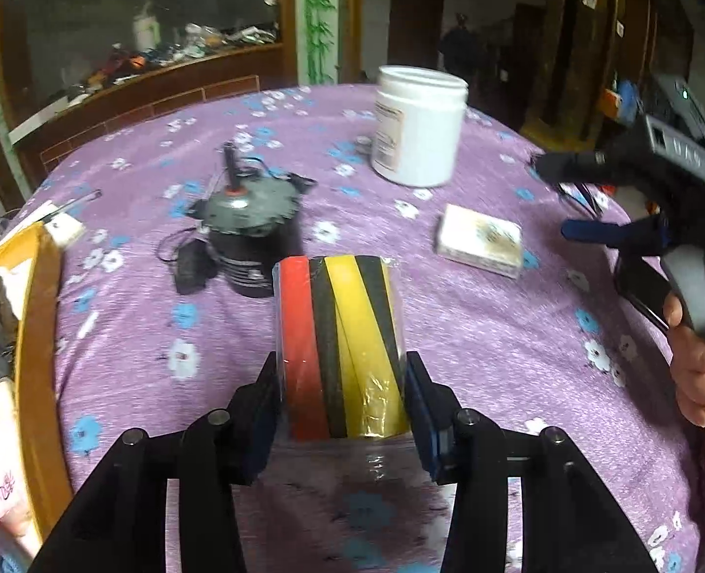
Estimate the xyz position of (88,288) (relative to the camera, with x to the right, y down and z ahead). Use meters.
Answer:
(-0.211, 0.003, 0.176)

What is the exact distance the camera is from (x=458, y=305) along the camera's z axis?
185 millimetres

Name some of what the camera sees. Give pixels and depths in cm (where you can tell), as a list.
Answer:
- yellow-rimmed box (38,332)
- purple flowered tablecloth (482,332): 17.1 cm
- white open jar (420,132): 23.5 cm

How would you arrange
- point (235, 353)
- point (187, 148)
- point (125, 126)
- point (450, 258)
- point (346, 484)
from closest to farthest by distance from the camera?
point (346, 484)
point (235, 353)
point (450, 258)
point (187, 148)
point (125, 126)

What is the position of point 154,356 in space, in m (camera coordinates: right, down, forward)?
(-0.117, 0.042, 0.150)

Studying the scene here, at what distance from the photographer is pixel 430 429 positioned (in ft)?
0.250

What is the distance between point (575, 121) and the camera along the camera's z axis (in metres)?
1.414

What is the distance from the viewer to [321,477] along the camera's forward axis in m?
0.116

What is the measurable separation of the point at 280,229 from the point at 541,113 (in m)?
2.426

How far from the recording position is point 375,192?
0.878 feet

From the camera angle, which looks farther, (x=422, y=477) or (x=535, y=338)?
(x=535, y=338)

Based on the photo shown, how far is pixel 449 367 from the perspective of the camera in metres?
0.156

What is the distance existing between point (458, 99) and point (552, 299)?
0.601 feet

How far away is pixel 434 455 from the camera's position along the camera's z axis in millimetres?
71

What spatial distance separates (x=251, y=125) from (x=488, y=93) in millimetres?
3492

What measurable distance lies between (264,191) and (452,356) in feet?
0.475

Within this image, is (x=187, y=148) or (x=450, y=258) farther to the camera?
(x=187, y=148)

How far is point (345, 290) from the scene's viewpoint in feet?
0.408
